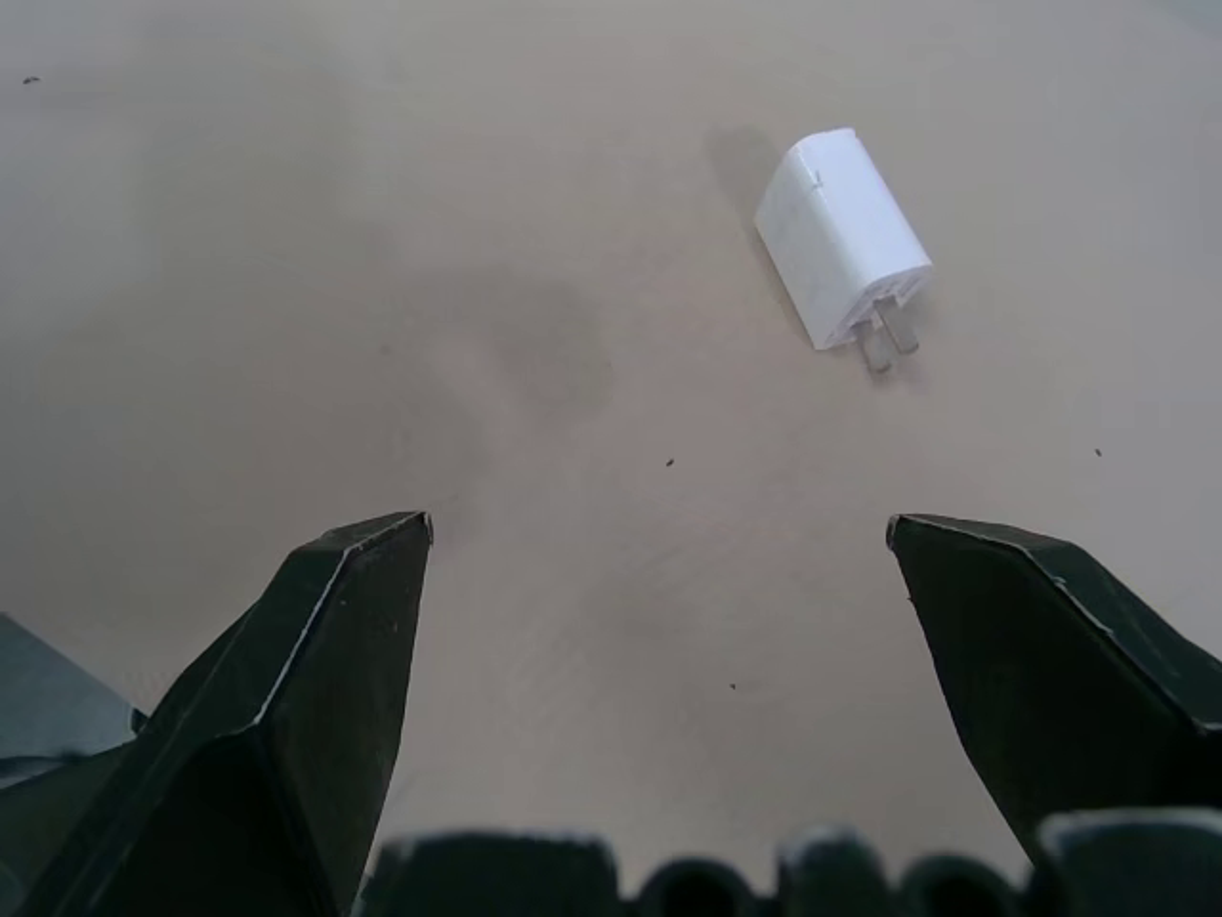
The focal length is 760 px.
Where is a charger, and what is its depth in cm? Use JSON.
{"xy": [841, 237], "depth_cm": 17.4}
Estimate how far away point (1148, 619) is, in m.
0.066
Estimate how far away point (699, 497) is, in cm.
18.1
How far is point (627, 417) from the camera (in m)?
0.186
